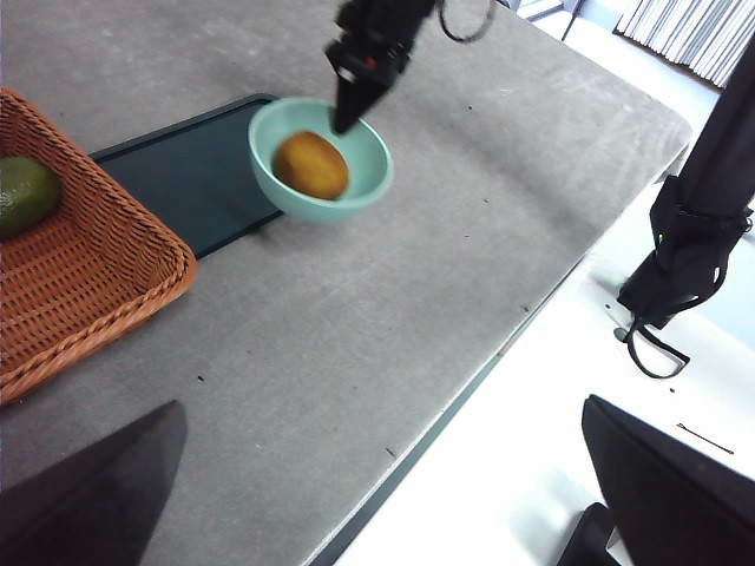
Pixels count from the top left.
Query: Find the offset of the bowl at (287, 117) from the fingertip point, expressed in the gripper frame.
A. left: 0.10 meters, down: 0.04 meters and forward: 0.43 meters
B. right: 0.10 meters, up: 0.04 meters and forward: 0.43 meters
C. left: 0.10 meters, up: 0.04 meters and forward: 0.43 meters
D. right: 0.10 meters, down: 0.04 meters and forward: 0.43 meters
Result: C
Query: Range to the wicker basket at (87, 274)?
A. 0.25 meters
B. 0.14 meters
C. 0.44 meters
D. 0.77 meters
Result: C
Query: What lateral offset separates the wicker basket at (87, 274) from the gripper's fingertips?
A. right: 0.24 meters
B. left: 0.24 meters
Result: B
